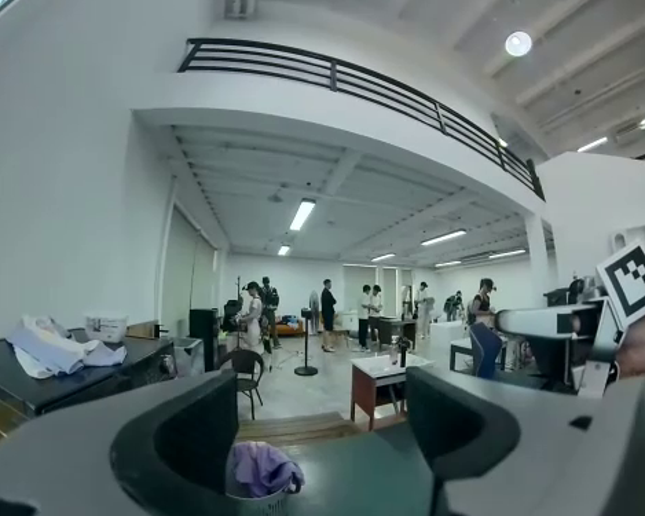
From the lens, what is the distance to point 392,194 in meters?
3.19

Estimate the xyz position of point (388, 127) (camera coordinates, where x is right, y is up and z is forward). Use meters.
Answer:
(0.637, 1.280, 1.802)

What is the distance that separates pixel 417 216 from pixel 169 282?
4.49m

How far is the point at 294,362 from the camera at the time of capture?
12.630 feet

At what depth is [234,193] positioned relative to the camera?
323.6 centimetres

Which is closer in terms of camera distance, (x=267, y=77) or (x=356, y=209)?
(x=267, y=77)

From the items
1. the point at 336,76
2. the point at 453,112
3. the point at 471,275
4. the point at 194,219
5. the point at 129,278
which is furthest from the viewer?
the point at 471,275

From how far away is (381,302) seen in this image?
5198 millimetres

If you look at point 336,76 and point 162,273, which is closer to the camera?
point 336,76

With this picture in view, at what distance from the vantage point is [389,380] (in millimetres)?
1354

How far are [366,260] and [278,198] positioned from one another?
354.9 centimetres

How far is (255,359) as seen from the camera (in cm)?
216.5

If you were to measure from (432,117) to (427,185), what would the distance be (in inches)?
37.65

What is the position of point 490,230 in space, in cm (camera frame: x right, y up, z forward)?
(396.9, 69.4, 413.5)

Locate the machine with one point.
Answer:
(40, 392)

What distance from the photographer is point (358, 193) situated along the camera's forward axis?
3.19 m

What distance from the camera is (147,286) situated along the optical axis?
6.014 ft

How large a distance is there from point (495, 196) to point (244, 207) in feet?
13.57
